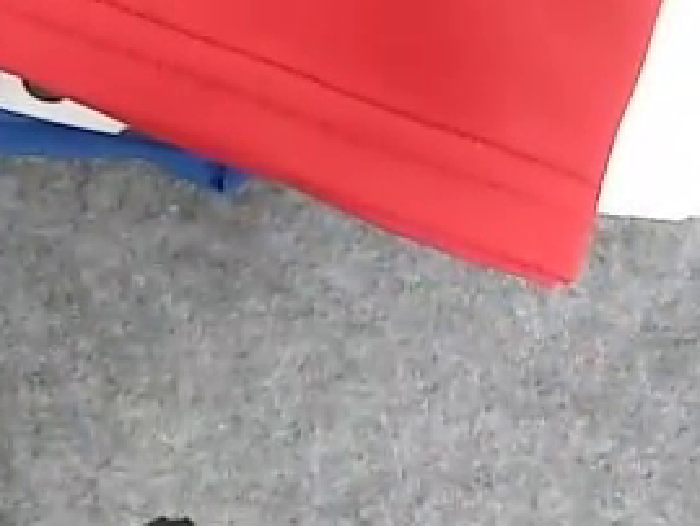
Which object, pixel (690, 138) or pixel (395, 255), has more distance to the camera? pixel (395, 255)
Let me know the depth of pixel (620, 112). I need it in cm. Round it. 21 centimetres
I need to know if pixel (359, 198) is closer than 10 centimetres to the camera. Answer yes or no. no
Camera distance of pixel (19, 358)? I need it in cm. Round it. 24 centimetres
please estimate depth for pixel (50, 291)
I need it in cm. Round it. 24 centimetres
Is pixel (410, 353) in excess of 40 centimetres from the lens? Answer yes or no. no
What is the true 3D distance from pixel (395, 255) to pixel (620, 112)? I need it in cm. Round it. 7 centimetres
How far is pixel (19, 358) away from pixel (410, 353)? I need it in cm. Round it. 9 centimetres
